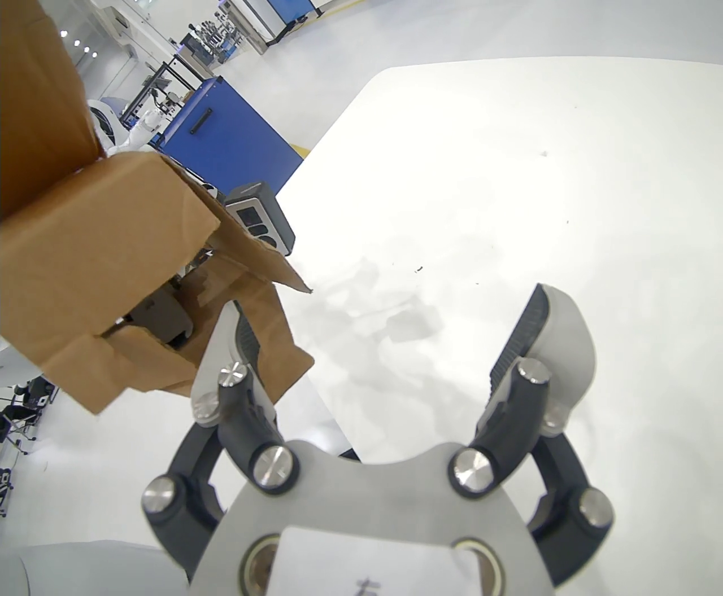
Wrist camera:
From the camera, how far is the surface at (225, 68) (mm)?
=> 5240 millimeters
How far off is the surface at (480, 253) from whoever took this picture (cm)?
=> 32.0 centimeters
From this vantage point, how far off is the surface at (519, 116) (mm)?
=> 377 millimeters
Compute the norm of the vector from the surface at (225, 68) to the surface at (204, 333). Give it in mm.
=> 7499 millimeters
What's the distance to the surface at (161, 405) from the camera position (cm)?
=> 181.6 centimeters
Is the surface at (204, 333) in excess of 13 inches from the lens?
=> no
